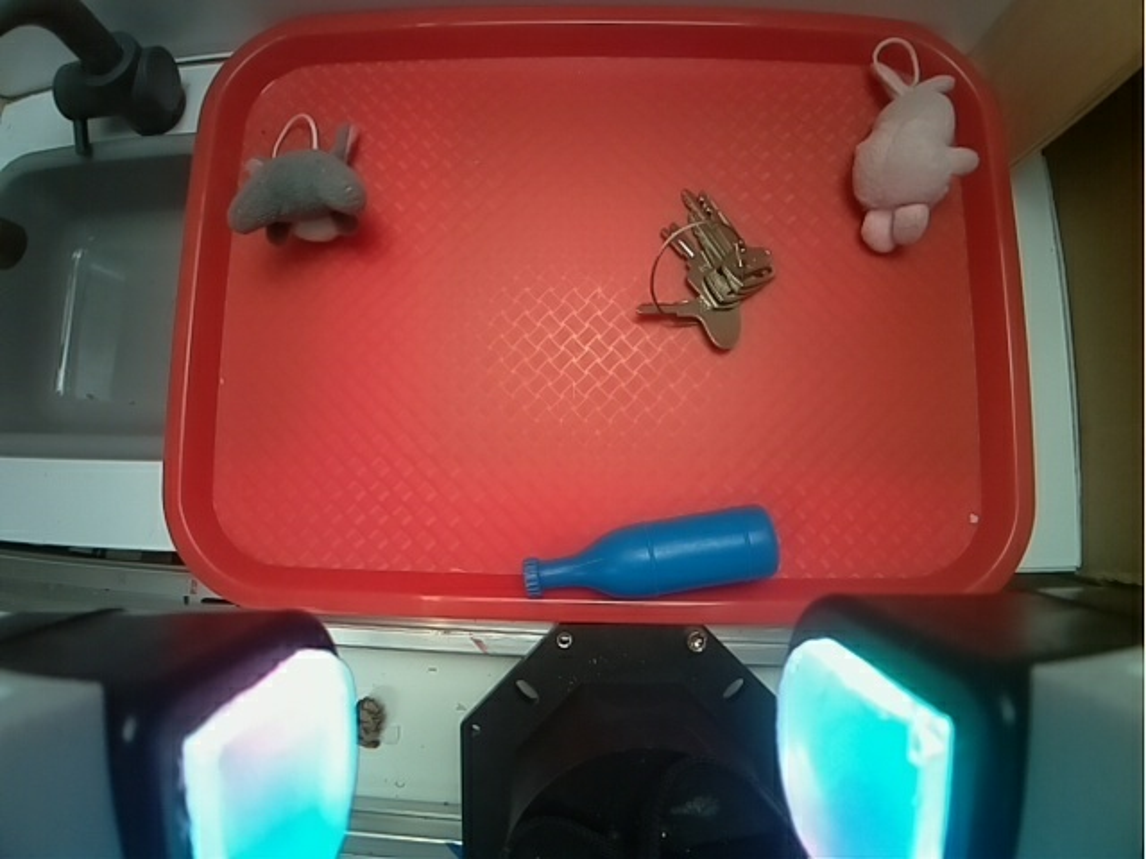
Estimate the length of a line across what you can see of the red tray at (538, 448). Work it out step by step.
Actual size ≈ 40.9 cm
Opposite edges: (177, 310), (1023, 319)
Apparent size = √((1023 - 177)² + (319 - 310)²) = 846 px
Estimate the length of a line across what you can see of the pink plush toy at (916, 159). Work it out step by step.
Actual size ≈ 5.3 cm
Opposite edges: (857, 148), (973, 171)
Apparent size = √((973 - 857)² + (171 - 148)²) = 118 px
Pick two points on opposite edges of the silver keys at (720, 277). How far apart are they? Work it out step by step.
Actual size ≈ 5.0 cm
Opposite edges: (661, 248), (753, 294)
Apparent size = √((753 - 661)² + (294 - 248)²) = 103 px
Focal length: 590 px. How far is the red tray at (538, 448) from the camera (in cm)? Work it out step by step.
Distance from the camera = focal length · actual size / apparent size = 590 · 40.9 / 846 = 28.5 cm
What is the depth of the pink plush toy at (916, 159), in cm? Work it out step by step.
Distance from the camera = focal length · actual size / apparent size = 590 · 5.3 / 118 = 26.5 cm
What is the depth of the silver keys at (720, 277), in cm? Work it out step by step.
Distance from the camera = focal length · actual size / apparent size = 590 · 5.0 / 103 = 28.6 cm
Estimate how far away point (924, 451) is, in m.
0.277
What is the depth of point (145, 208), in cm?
31.1
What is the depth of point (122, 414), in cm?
30.0
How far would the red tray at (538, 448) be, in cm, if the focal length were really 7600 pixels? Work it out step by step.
Distance from the camera = focal length · actual size / apparent size = 7600 · 40.9 / 846 = 367.4 cm
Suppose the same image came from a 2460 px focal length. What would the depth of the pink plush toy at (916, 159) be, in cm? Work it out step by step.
Distance from the camera = focal length · actual size / apparent size = 2460 · 5.3 / 118 = 110.5 cm
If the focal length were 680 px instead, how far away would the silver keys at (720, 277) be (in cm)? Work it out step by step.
Distance from the camera = focal length · actual size / apparent size = 680 · 5.0 / 103 = 33.0 cm
